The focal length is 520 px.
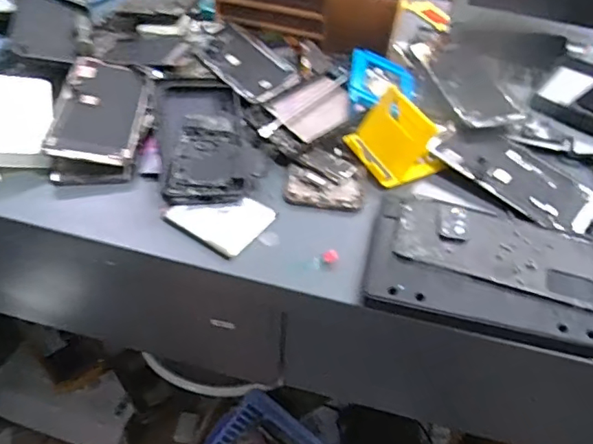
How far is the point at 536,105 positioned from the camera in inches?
20.69

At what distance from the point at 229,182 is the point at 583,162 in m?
0.338

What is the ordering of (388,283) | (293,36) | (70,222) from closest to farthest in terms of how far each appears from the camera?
(388,283), (70,222), (293,36)

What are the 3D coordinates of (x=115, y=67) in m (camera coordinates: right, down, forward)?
(-0.185, -0.158, 0.538)

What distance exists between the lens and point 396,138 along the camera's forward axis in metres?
0.473

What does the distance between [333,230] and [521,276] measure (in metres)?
0.147

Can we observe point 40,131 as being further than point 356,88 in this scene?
No

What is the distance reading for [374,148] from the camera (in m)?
0.481

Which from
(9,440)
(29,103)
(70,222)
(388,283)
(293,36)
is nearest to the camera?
(388,283)

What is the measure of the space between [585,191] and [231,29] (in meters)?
0.403

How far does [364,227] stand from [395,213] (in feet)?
0.094

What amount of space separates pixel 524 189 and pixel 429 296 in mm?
161

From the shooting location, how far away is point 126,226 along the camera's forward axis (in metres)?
0.430

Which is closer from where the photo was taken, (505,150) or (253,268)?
(253,268)

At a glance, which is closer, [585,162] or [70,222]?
[70,222]

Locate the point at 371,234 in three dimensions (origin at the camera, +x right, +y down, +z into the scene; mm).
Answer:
(60, 10, 416)

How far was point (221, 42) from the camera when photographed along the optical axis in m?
0.567

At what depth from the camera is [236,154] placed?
1.520 feet

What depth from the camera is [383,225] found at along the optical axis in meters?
0.420

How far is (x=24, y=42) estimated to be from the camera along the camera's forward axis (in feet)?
1.768

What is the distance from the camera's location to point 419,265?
15.49 inches

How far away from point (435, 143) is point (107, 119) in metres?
0.308

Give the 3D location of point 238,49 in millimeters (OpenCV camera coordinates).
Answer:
(-62, -186, 566)
